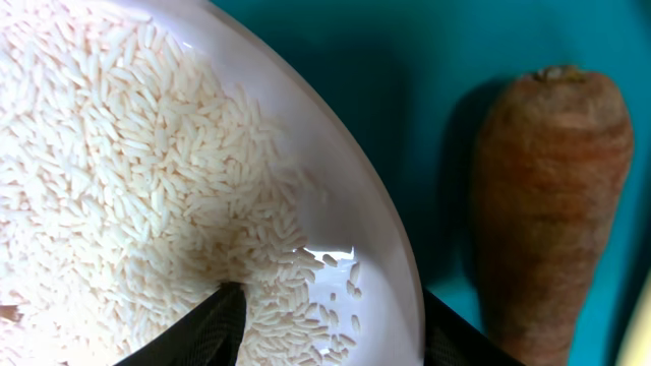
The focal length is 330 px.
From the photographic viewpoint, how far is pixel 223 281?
0.09 m

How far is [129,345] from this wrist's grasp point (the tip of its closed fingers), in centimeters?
6.2

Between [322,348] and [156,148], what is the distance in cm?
7.7

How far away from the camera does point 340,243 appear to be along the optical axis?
0.09m

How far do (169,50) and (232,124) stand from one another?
0.068ft

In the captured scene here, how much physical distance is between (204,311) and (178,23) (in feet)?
0.21

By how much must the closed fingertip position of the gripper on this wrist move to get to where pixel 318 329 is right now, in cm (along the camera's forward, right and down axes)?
(0.6, -0.1, 1.1)

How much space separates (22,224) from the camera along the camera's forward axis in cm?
8.8

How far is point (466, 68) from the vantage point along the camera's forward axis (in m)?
0.07

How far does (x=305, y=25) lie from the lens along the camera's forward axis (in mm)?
71

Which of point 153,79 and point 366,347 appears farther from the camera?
point 366,347

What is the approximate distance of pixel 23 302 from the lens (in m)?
0.10

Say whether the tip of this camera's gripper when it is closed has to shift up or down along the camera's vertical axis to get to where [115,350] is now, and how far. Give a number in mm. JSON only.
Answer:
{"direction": "down", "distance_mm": 19}

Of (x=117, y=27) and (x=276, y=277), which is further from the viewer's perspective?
(x=276, y=277)

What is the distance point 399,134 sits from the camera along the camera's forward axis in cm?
7.9

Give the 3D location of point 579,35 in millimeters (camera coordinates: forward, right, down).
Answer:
(69, 53, -31)

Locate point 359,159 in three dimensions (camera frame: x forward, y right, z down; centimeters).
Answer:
(7.9, 0.8, -0.6)

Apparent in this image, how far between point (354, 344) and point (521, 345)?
4.7 cm

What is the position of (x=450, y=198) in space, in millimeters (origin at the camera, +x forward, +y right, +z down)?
(84, 31, 4)

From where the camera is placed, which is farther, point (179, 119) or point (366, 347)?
point (366, 347)

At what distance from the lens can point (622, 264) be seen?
86 millimetres

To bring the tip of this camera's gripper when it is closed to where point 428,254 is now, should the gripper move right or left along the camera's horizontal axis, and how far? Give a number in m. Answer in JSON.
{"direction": "right", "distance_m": 0.029}

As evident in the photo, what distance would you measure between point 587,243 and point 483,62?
0.04 meters

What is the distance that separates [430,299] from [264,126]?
0.193ft

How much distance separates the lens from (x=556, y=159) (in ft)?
0.17
